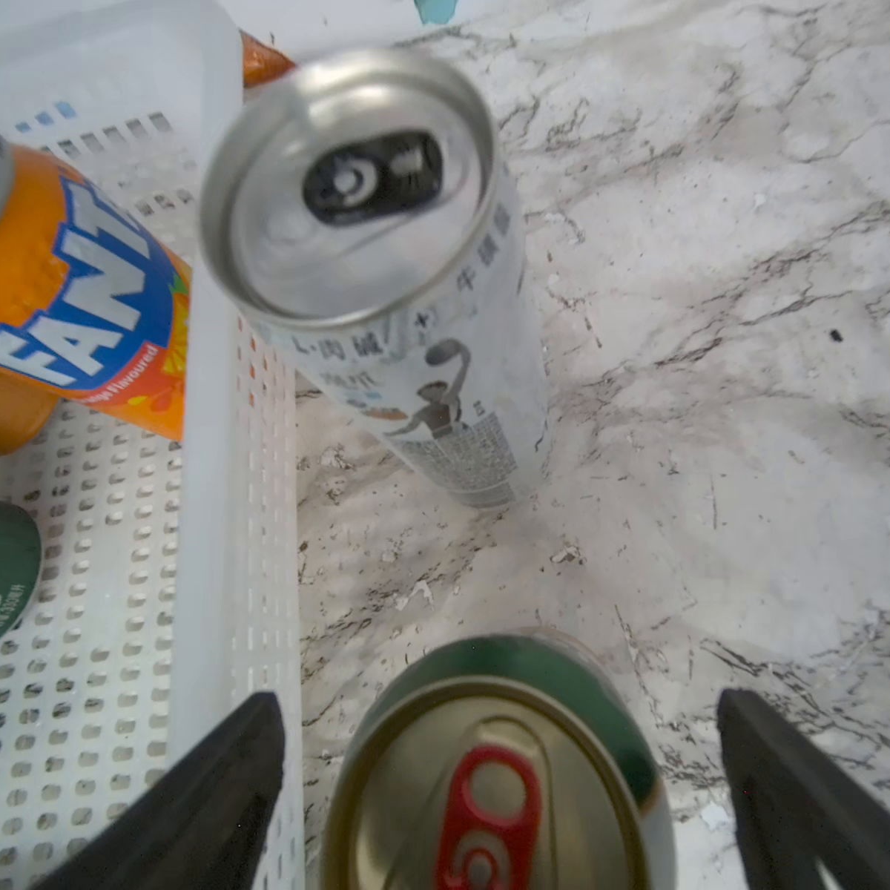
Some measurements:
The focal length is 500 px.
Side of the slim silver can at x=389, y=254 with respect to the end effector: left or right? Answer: left
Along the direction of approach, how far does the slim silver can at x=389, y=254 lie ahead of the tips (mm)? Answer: ~23 millimetres
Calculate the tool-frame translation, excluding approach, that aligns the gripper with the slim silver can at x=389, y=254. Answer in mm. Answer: left 17 millimetres and up 77 millimetres
